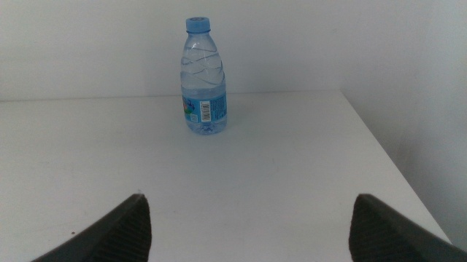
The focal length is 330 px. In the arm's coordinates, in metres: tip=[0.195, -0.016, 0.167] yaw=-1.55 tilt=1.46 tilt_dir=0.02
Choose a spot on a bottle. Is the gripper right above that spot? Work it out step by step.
Bottle: pixel (201, 73)
Where the gripper would land: below the picture
Gap right in the picture ≈ -0.052 m
Gap up in the picture ≈ 0.357 m
Picture right, in the arm's axes = (cos(yaw), sin(yaw)) = (cos(-1.55), sin(-1.55)) = (0.021, -1.000)
Picture up, in the arm's axes = (-sin(yaw), cos(yaw)) = (1.000, 0.021)
Move = gap right × picture right + gap up × picture up = -0.052 × (0.021, -1.000) + 0.357 × (1.000, 0.021) = (0.356, 0.059) m
Goal = tip + move = (0.195, -0.016) + (0.356, 0.059) = (0.551, 0.043) m
Length of the move = √(0.356² + 0.059²) = 0.361 m
Lined up (within 0.02 m)? 0.361 ≥ 0.02, so no
